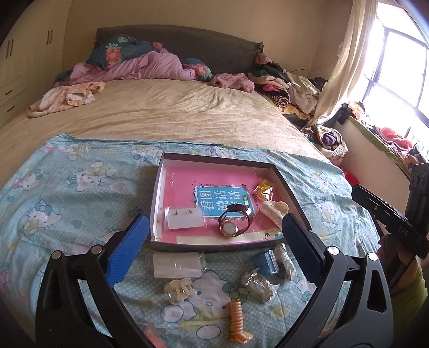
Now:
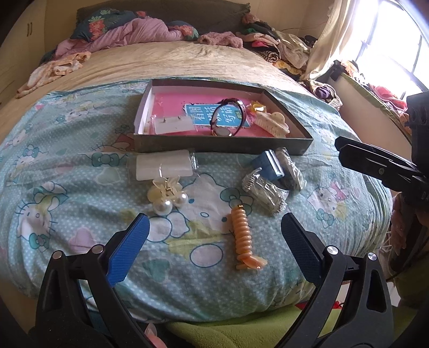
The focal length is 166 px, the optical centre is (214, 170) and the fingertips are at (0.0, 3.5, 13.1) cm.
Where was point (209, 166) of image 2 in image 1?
[215, 264]
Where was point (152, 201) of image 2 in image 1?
[168, 293]
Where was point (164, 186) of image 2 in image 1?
[179, 286]
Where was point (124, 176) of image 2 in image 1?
[142, 270]
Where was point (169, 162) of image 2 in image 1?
[182, 264]
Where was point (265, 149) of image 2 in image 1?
[265, 248]
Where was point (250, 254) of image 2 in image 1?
[241, 332]
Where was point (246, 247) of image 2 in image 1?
[239, 328]
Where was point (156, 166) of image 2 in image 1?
[171, 266]
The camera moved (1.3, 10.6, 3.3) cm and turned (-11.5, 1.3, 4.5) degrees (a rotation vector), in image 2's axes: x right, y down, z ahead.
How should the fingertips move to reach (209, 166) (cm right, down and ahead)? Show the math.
In image 1: (215, 264)
Lens distortion: too large to triangulate
Depth ≈ 22.7 cm
Right of the camera = (x − centre x) × depth ÷ focal length = (209 − 214) × 22.7 ÷ 166 = -0.7 cm
Down from the camera = (y − centre y) × depth ÷ focal length = (166 − 170) × 22.7 ÷ 166 = -0.5 cm
From the fingertips = (right, down, depth) − fingertips = (-0.7, -0.5, 22.7) − (0.0, 3.5, 13.1) = (-0.7, -4.0, 9.6) cm
Would the fingertips close on that exact spot? no
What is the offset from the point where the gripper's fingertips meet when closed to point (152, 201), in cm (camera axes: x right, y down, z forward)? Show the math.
In image 1: (168, 293)
Lens distortion: too large to triangulate
Depth ≈ 17.4 cm
Right of the camera ≈ -6.8 cm
Down from the camera ≈ 3.5 cm
From the fingertips = (right, down, depth) − fingertips = (-6.8, 3.5, 17.4) − (0.0, 3.5, 13.1) = (-6.8, 0.0, 4.3) cm
Would the fingertips close on that exact spot? no
